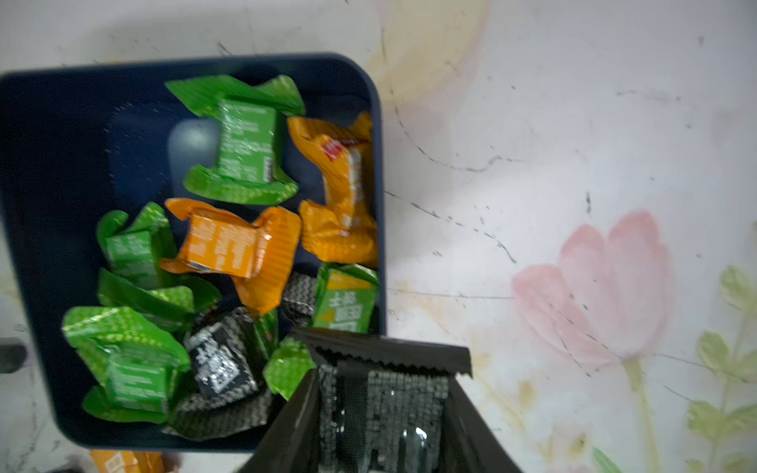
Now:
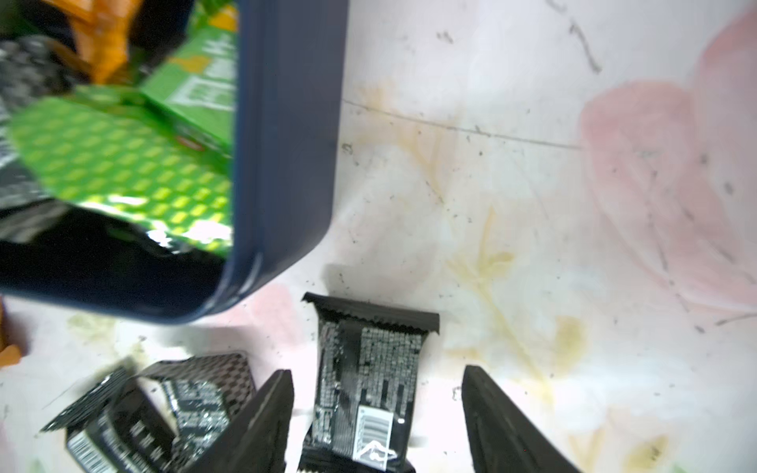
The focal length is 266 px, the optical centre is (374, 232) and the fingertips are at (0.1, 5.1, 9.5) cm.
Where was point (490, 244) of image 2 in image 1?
[477, 350]
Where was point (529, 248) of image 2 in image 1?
[497, 349]
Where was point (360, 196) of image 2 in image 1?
[402, 335]
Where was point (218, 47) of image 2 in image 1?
[335, 302]
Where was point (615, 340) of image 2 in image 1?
[549, 387]
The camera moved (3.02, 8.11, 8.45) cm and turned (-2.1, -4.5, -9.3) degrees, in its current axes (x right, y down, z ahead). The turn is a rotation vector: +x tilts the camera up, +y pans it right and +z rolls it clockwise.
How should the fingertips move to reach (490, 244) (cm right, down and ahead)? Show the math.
Same point in image 1: (477, 350)
Lens distortion: small, but non-square pixels can throw off triangulation
Estimated depth ≈ 10.6 cm
Right of the camera = (x − centre x) × depth / focal length = (490 − 374) × 10.6 / 266 = 4.6 cm
Down from the camera = (y − centre y) × depth / focal length = (244 − 232) × 10.6 / 266 = 0.5 cm
Offset = (right, down, depth) − fingertips = (4.6, 0.5, 10.6) − (0.1, 5.1, 9.5) = (4.5, -4.6, 1.1) cm
Between the fingers? no
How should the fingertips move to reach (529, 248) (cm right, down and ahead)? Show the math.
Same point in image 1: (497, 349)
Lens distortion: small, but non-square pixels can throw off triangulation
Estimated depth ≈ 10.4 cm
Right of the camera = (x − centre x) × depth / focal length = (529 − 374) × 10.4 / 266 = 6.1 cm
Down from the camera = (y − centre y) × depth / focal length = (248 − 232) × 10.4 / 266 = 0.6 cm
Offset = (right, down, depth) − fingertips = (6.1, 0.6, 10.4) − (0.1, 5.1, 9.5) = (6.0, -4.5, 0.9) cm
Between the fingers? no
